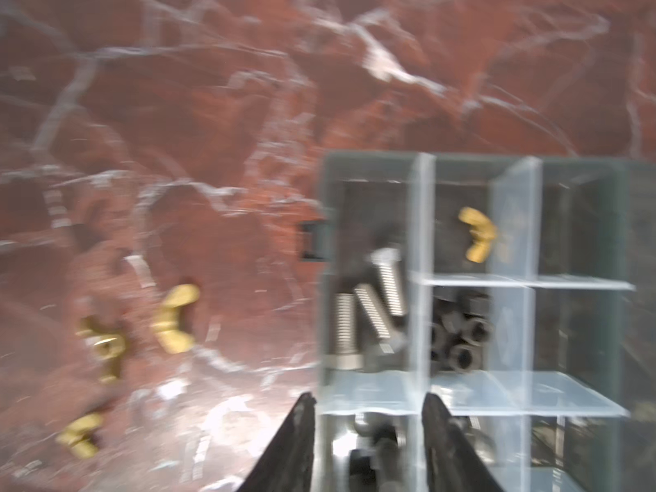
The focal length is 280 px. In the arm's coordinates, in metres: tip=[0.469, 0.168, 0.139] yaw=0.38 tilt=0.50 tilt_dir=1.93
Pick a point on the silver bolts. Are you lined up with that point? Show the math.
Silver bolts: pixel (378, 315)
Going straight down, the gripper lands at: (367, 322)
Error right in the picture: about 0.007 m
Error up in the picture: about 0.008 m
Picture right, in the arm's axes = (cos(yaw), sin(yaw)) = (cos(0.38), sin(0.38)) = (0.929, 0.371)
Picture up, in the arm's axes = (-sin(yaw), cos(yaw)) = (-0.371, 0.929)
Move = error right * picture right + error up * picture up = 0.007 * (0.929, 0.371) + 0.008 * (-0.371, 0.929) = (0.004, 0.010) m
Goal = tip + move = (0.469, 0.168) + (0.004, 0.010) = (0.473, 0.178) m
Distance to move = sqrt(0.004^2 + 0.010^2) = 0.011 m
Lined up (within 0.02 m)? 0.011 < 0.02, so yes
